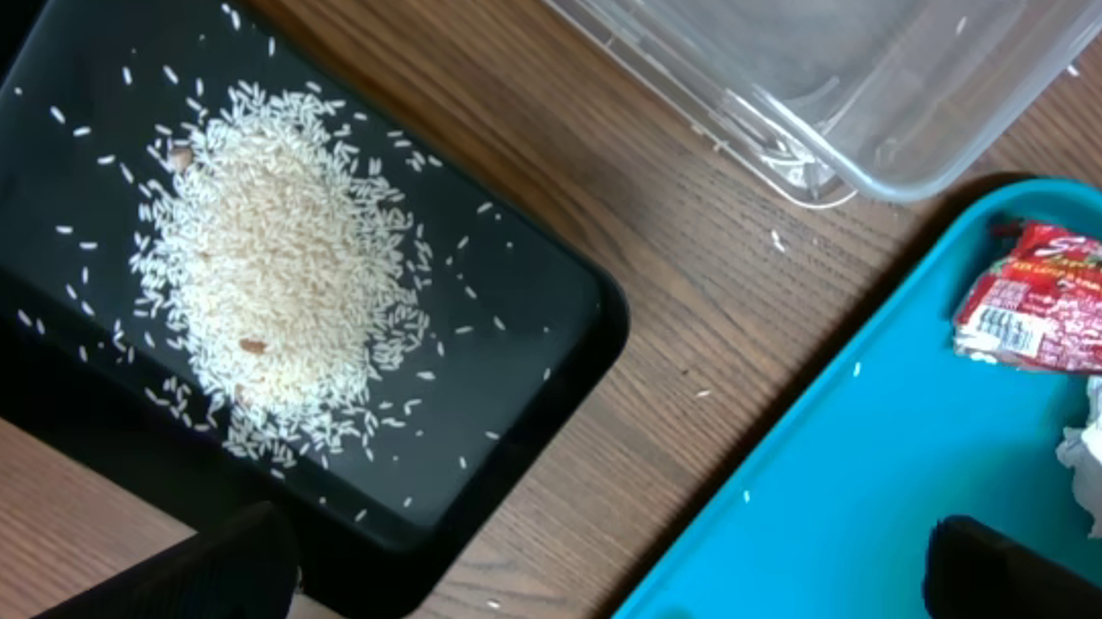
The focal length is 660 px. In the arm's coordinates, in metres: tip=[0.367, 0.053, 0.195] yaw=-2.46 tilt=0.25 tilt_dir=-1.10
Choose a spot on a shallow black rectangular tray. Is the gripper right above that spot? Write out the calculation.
Shallow black rectangular tray: pixel (133, 13)
Spot straight below the gripper: (586, 290)
Offset right in the picture ≈ -0.176 m
Offset up in the picture ≈ 0.110 m
Picture right, in the arm's axes = (cos(yaw), sin(yaw)) = (cos(-2.46), sin(-2.46)) = (-0.777, -0.630)
Picture up, in the arm's axes = (-sin(yaw), cos(yaw)) = (0.630, -0.777)
Move = offset right × picture right + offset up × picture up = -0.176 × (-0.777, -0.630) + 0.110 × (0.630, -0.777) = (0.206, 0.025) m
Target = tip + move = (0.367, 0.053) + (0.206, 0.025) = (0.573, 0.078) m
Length of the move = √(0.206² + 0.025²) = 0.208 m
Lined up (within 0.02 m)? 0.208 ≥ 0.02, so no
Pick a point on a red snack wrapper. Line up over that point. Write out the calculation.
Red snack wrapper: pixel (1074, 312)
Spot straight below the gripper: (586, 290)
Offset right in the picture ≈ 0.202 m
Offset up in the picture ≈ -0.004 m
Picture right, in the arm's axes = (cos(yaw), sin(yaw)) = (cos(-2.46), sin(-2.46)) = (-0.777, -0.630)
Picture up, in the arm's axes = (-sin(yaw), cos(yaw)) = (0.630, -0.777)
Move = offset right × picture right + offset up × picture up = 0.202 × (-0.777, -0.630) + (-0.004) × (0.630, -0.777) = (-0.159, -0.124) m
Target = tip + move = (0.367, 0.053) + (-0.159, -0.124) = (0.208, -0.071) m
Length of the move = √((-0.159)² + (-0.124)²) = 0.202 m
Lined up to begin with (within 0.02 m)? 0.202 ≥ 0.02, so no
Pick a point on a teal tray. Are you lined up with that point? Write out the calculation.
Teal tray: pixel (911, 440)
Spot straight below the gripper: (586, 290)
Offset right in the picture ≈ 0.153 m
Offset up in the picture ≈ -0.071 m
Picture right, in the arm's axes = (cos(yaw), sin(yaw)) = (cos(-2.46), sin(-2.46)) = (-0.777, -0.630)
Picture up, in the arm's axes = (-sin(yaw), cos(yaw)) = (0.630, -0.777)
Move = offset right × picture right + offset up × picture up = 0.153 × (-0.777, -0.630) + (-0.071) × (0.630, -0.777) = (-0.164, -0.041) m
Target = tip + move = (0.367, 0.053) + (-0.164, -0.041) = (0.203, 0.012) m
Length of the move = √((-0.164)² + (-0.041)²) = 0.169 m
Lined up (within 0.02 m)? 0.169 ≥ 0.02, so no
